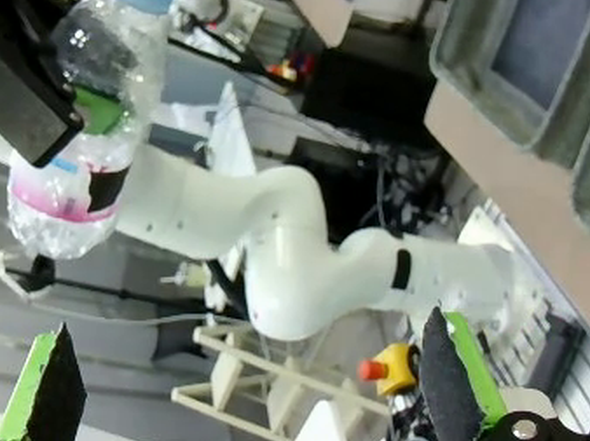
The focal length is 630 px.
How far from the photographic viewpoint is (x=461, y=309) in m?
0.898

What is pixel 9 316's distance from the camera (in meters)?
3.588

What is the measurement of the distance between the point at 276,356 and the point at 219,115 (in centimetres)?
107.2

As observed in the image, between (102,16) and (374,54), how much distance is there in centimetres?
177.4

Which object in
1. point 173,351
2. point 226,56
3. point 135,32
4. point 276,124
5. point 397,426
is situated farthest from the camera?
point 173,351

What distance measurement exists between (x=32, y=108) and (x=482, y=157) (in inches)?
27.12

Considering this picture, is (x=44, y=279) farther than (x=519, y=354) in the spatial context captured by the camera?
Yes

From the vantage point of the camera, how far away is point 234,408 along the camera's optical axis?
278.6 centimetres

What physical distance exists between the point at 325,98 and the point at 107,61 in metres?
1.696

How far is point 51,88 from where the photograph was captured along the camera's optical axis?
248 mm

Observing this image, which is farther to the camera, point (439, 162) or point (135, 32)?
point (439, 162)

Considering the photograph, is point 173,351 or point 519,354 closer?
point 519,354

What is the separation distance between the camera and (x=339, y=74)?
1.896 metres

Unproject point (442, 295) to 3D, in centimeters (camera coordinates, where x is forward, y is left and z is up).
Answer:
(89.7, -21.1, -10.8)

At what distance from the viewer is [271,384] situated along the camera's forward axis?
268.8 centimetres

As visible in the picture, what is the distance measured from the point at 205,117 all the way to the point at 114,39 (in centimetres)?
253.5

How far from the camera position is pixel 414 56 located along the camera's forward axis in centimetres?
215.2

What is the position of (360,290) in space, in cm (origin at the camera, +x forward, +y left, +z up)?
(84.9, -8.8, -9.3)

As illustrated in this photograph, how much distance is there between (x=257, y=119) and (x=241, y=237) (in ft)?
6.941

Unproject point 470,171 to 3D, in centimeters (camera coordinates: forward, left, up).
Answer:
(84.8, -23.8, 6.3)

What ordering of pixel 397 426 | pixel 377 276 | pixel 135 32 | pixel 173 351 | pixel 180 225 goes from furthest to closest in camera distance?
1. pixel 173 351
2. pixel 397 426
3. pixel 377 276
4. pixel 180 225
5. pixel 135 32

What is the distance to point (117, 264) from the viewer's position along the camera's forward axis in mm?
4371

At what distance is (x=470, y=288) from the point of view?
2.956 feet
